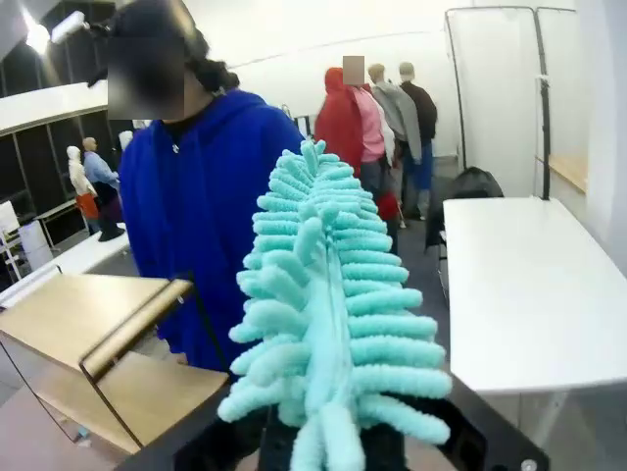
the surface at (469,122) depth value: 10.6 ft.
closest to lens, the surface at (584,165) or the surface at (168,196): The surface at (168,196).
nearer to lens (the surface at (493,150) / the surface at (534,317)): The surface at (534,317).
